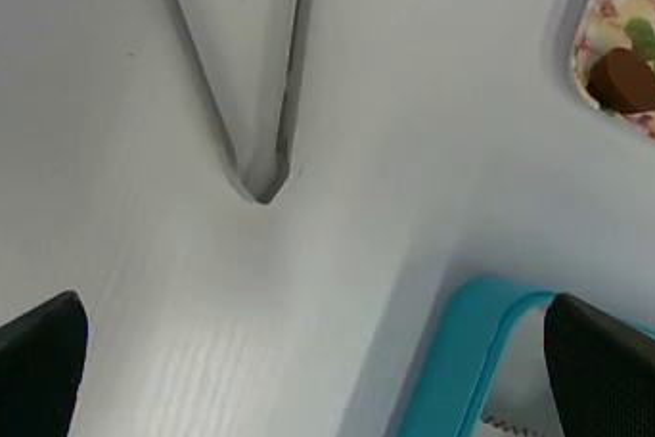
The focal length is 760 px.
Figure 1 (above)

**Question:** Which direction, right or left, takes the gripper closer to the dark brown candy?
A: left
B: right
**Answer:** B

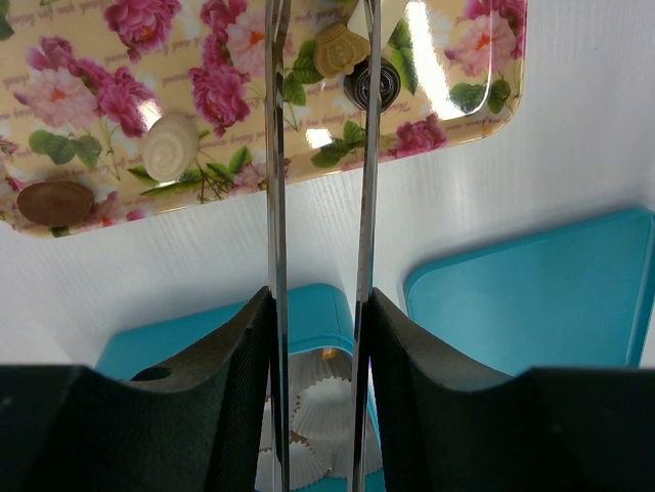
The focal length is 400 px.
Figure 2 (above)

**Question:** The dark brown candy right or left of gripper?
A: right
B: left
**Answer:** B

